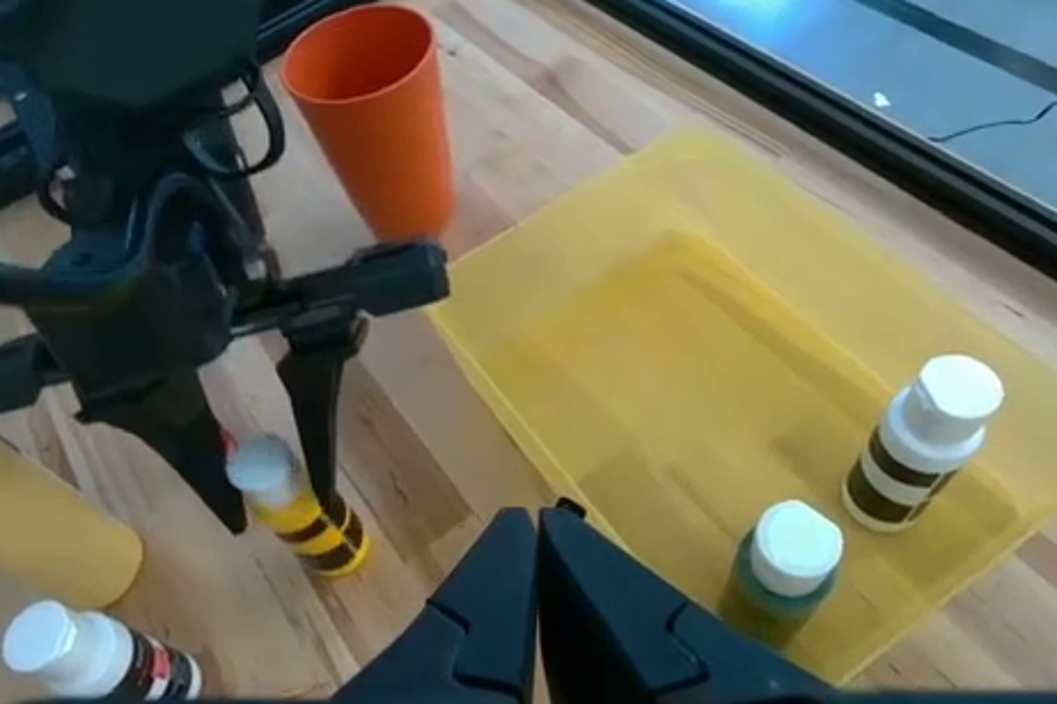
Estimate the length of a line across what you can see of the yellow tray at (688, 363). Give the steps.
True size ≈ 26.9 cm
Edges: (516, 228), (991, 565)
Size in pixels = sqrt((991 - 516)^2 + (565 - 228)^2) = 582 px
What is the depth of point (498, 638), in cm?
6.5
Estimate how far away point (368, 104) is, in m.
0.376
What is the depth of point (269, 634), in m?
0.365
